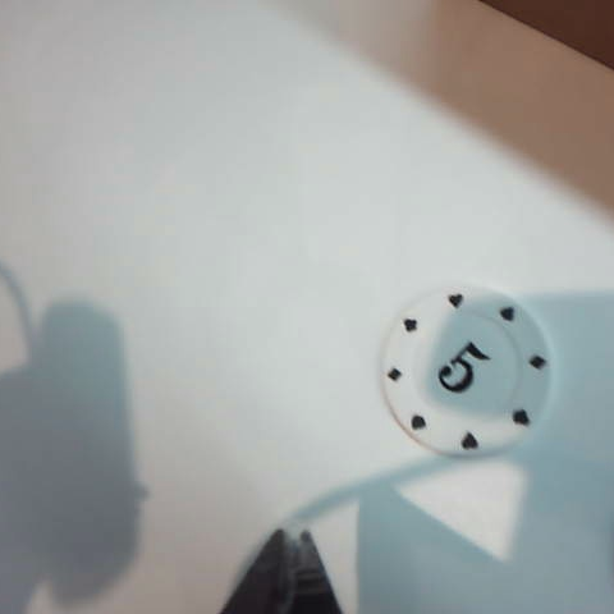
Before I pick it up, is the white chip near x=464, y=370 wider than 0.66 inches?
yes
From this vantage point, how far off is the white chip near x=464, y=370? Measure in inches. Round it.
5 inches
